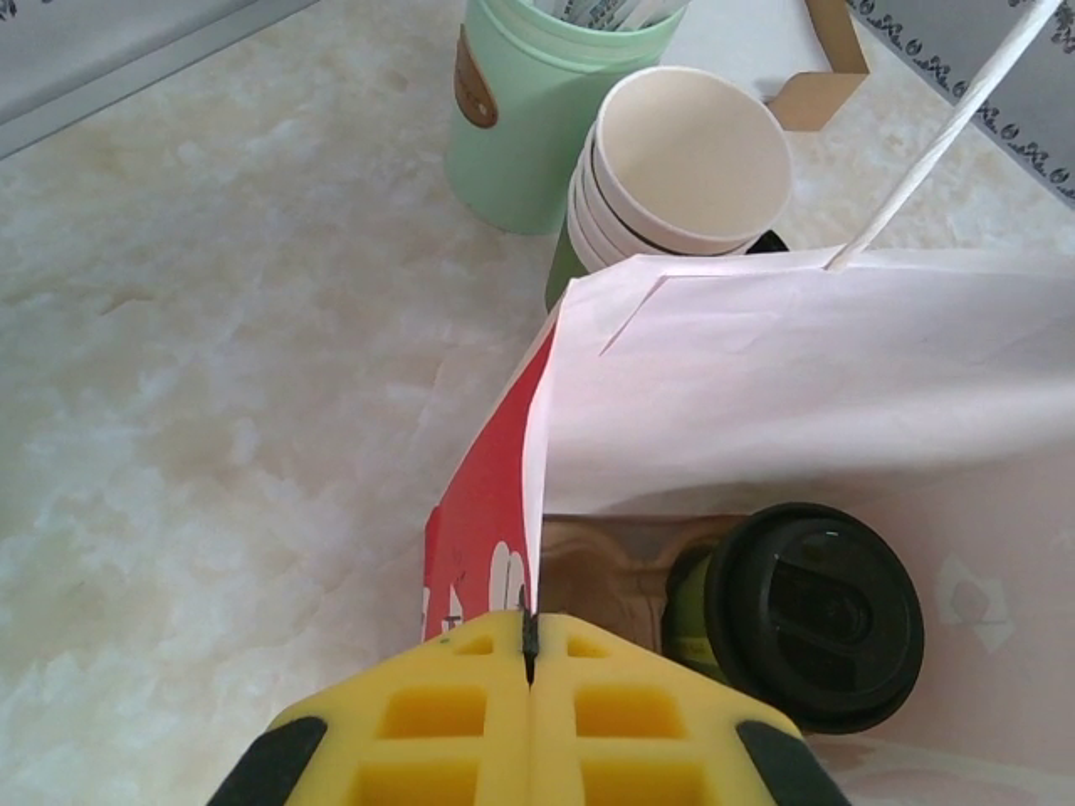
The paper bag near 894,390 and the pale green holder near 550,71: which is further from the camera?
The pale green holder
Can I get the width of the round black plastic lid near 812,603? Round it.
8 centimetres
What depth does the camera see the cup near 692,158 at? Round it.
31 centimetres
